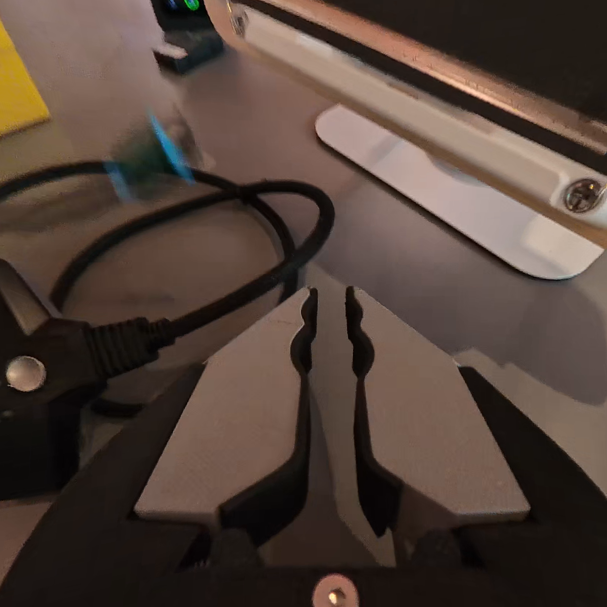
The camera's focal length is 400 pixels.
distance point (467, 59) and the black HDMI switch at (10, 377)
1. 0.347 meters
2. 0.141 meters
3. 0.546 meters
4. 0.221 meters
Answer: 4
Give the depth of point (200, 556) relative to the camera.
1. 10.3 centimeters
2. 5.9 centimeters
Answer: 2
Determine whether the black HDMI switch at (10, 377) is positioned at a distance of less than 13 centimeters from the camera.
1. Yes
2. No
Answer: 2
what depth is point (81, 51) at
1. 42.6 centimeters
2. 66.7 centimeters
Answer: 1
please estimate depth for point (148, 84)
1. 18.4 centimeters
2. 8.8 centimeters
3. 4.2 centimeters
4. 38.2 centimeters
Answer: 4
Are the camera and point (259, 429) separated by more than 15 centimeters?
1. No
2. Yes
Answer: 1
